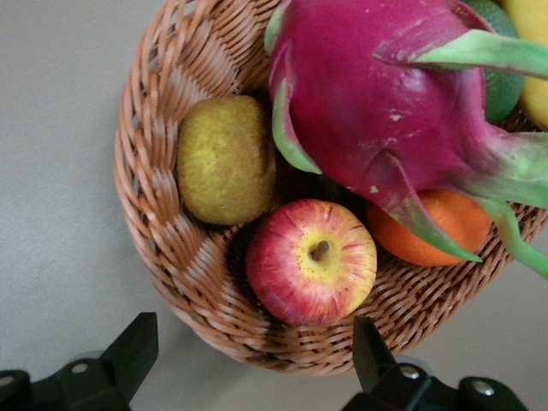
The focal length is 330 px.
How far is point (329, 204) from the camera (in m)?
0.180
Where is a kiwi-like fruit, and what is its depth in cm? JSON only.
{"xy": [226, 159], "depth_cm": 15.7}
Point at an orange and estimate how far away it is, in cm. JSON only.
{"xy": [458, 221], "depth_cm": 18.9}
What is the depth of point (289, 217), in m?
0.173
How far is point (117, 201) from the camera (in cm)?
20.9
